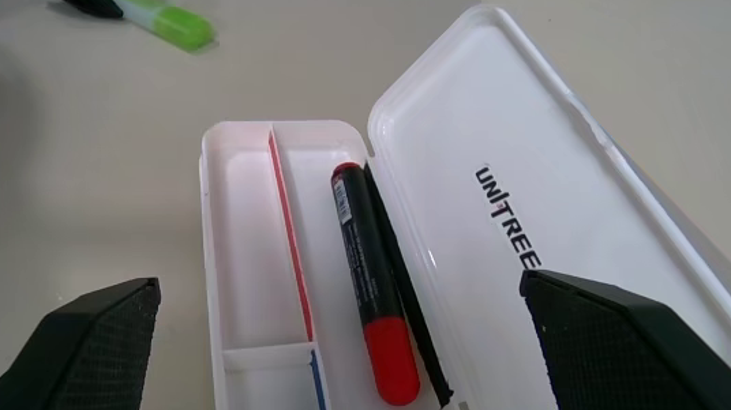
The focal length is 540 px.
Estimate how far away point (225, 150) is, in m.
0.297
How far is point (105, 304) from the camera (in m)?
0.080
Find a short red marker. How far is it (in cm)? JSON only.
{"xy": [370, 281], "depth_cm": 23.1}
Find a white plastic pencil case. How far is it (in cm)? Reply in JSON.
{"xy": [280, 328], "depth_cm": 23.1}
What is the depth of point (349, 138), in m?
0.300
